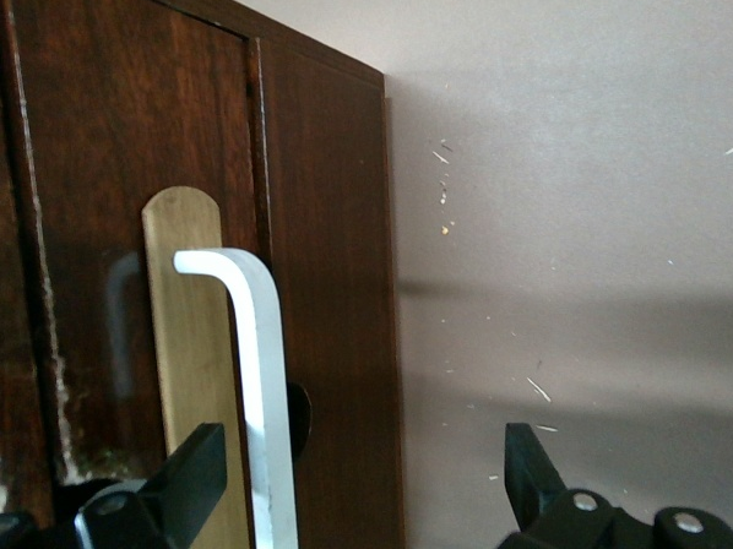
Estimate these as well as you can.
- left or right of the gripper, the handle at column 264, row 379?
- Left
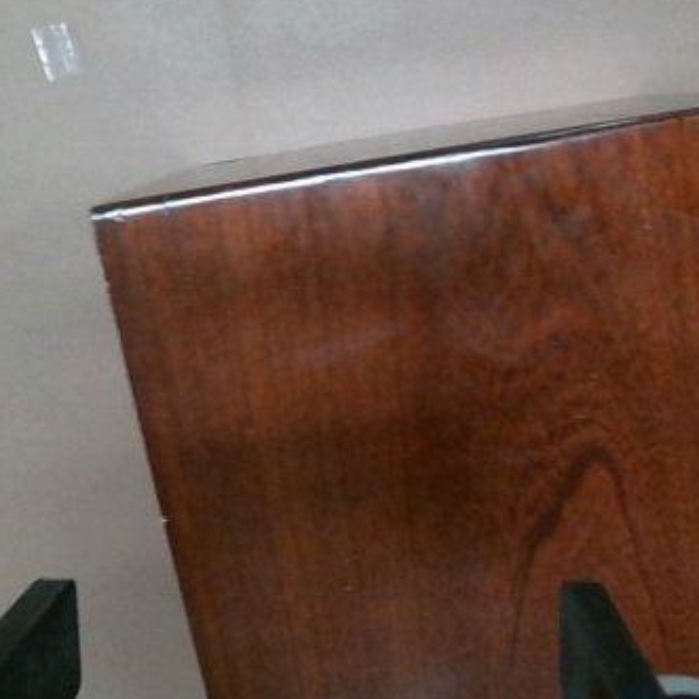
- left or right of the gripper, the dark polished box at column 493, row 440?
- Right
